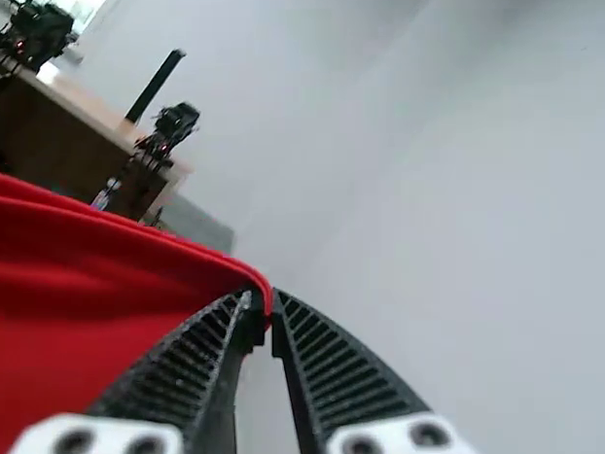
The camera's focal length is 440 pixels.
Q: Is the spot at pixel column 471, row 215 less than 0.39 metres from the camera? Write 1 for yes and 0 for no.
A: 0
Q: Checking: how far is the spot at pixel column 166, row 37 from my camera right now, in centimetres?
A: 150.0 centimetres
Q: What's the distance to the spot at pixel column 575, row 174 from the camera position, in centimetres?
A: 61.1 centimetres
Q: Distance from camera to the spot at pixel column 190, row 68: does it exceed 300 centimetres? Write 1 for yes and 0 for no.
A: 0
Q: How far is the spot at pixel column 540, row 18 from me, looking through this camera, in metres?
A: 0.912 metres
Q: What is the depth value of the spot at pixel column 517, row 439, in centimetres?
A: 45.9 centimetres
